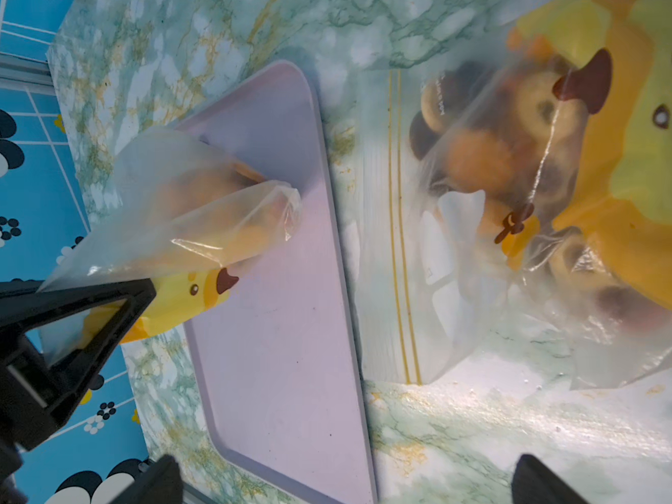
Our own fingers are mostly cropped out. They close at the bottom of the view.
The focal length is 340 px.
Tell me the horizontal and vertical moves to align the end effector with the ziploc bag at pixel (204, 214). I need it in inches. 3.4 in to the left and 1.0 in up
Are my finger tips less than 6.4 in off from the lilac tray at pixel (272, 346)? (Y/N) N
Distance the end effector must still advance to draw level with the ziploc bag at pixel (204, 214) (inches)? approx. 5.8 in
